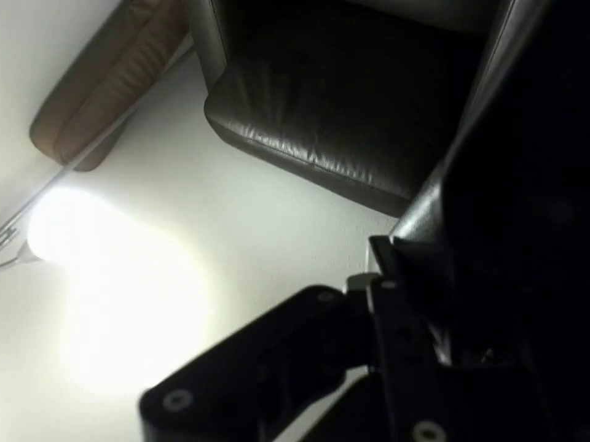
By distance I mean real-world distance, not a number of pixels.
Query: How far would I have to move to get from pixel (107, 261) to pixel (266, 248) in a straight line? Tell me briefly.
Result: Approximately 41.9 centimeters.
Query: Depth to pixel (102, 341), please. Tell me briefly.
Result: Roughly 115.8 centimeters.
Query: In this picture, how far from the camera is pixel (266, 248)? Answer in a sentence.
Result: I'd say 118.9 centimeters.
